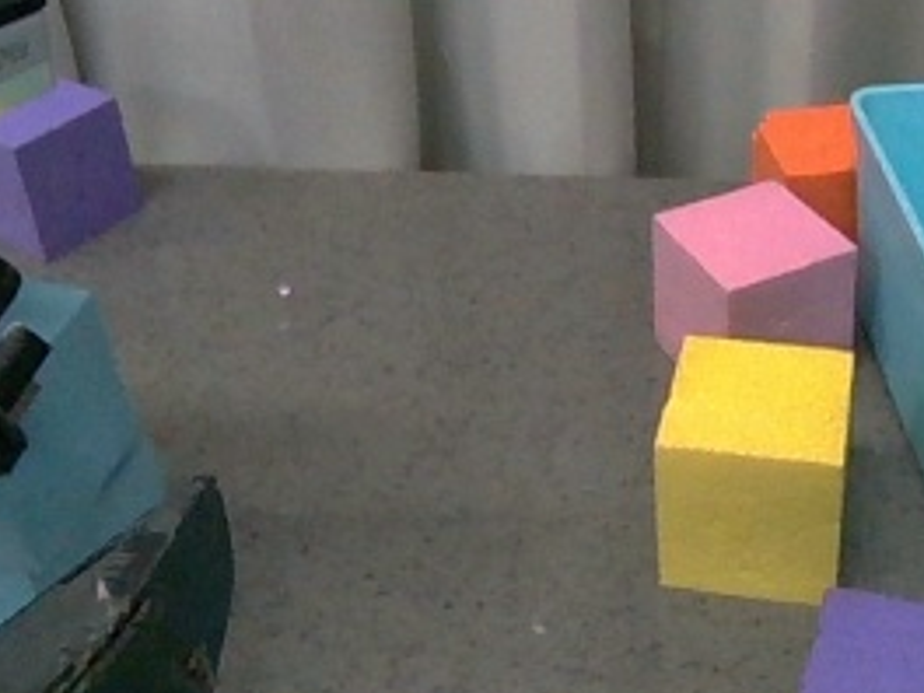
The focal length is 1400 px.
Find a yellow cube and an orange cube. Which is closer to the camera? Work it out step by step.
Yellow cube: at (754, 428), depth: about 43.3 cm
Orange cube: at (803, 148), depth: about 60.8 cm
Comparison: 43.3 < 60.8
Answer: yellow cube
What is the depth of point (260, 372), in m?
0.567
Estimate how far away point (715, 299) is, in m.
0.522
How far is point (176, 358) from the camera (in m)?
0.577
